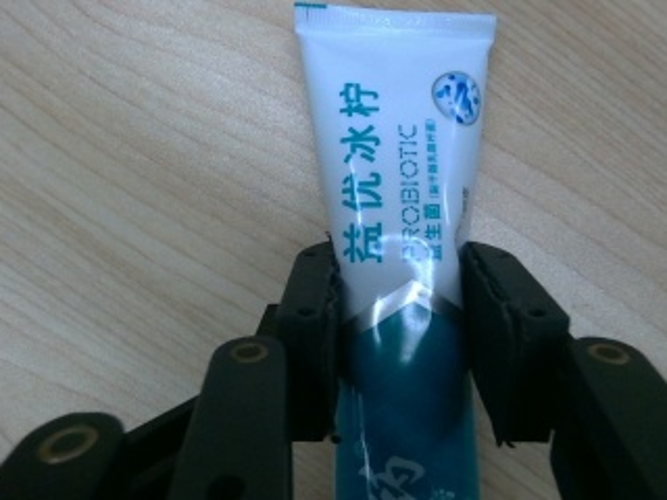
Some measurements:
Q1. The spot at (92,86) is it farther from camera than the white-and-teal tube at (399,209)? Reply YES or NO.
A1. YES.

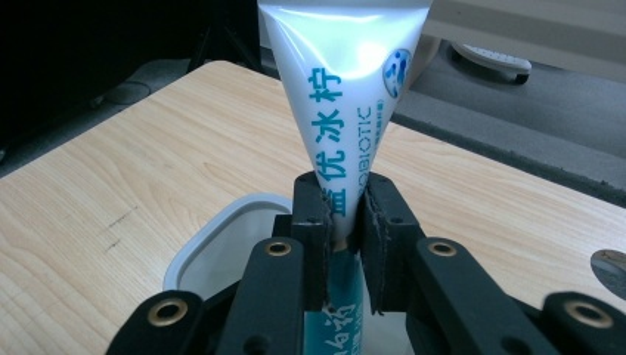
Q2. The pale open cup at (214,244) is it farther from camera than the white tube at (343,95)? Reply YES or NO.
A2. YES.

